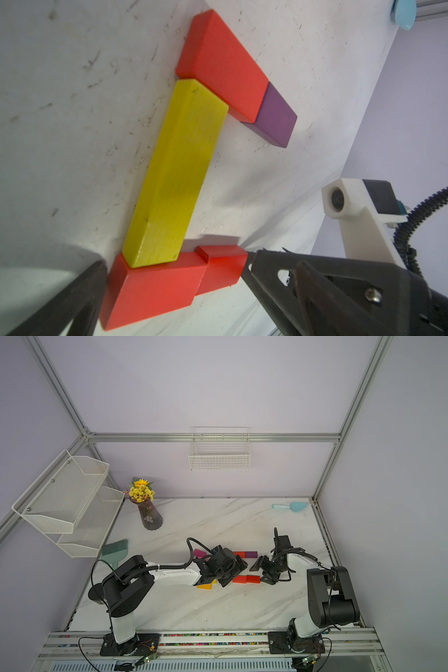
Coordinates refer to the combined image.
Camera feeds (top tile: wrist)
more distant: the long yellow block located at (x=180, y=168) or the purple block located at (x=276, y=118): the purple block
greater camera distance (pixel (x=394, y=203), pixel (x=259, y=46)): pixel (x=394, y=203)
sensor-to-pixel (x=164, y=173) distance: 8.7 cm
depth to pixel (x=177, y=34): 8.7 cm
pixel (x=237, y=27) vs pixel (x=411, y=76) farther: pixel (x=411, y=76)
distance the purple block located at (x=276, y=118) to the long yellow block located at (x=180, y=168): 9.0 cm
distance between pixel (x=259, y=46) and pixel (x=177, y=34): 6.9 cm
